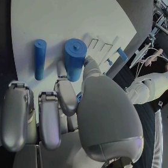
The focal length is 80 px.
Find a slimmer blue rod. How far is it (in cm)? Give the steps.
Location: (39, 59)
Endpoints: (40, 39), (40, 80)
Apparent span = 80 - 39 = 41 px
True span ≈ 4.7 cm
Depth = focal length * true span / apparent span = 80 * 4.7 / 41 = 9.2 cm
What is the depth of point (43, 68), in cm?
10.0
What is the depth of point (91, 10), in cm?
9.8
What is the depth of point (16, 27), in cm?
5.7
